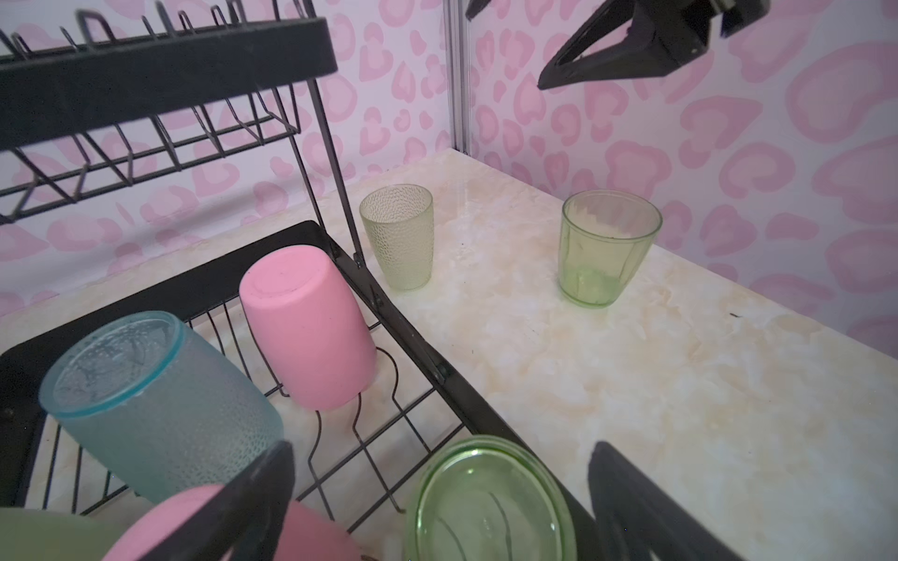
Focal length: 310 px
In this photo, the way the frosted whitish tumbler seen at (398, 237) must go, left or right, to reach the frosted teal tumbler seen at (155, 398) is left.
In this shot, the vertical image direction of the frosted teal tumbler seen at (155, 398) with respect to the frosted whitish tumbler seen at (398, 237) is down.
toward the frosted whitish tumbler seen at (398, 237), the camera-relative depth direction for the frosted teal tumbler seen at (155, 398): farther
